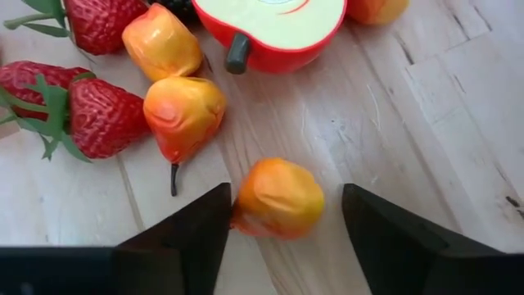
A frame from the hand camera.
<question>Grasp planning: width of the small orange fruit at (278,199)? Report lengths in inches. Return JSON.</question>
<answer>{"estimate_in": 1.2}</answer>
<question>For my lab report, what is the width of the orange pear-shaped fruit at (184,115)? Report lengths in inches. Return JSON.</question>
<answer>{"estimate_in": 1.2}</answer>
<question>How much distance lies between the orange pear-shaped fruit at (184,115) and the small orange fruit at (278,199), point to point? Report lengths in inches. Return JSON.</question>
<answer>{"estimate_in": 1.8}</answer>
<question>The orange pear-shaped fruit at (184,115) is how far from the camera? Report lengths in inches. Return JSON.</question>
<answer>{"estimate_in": 3.7}</answer>
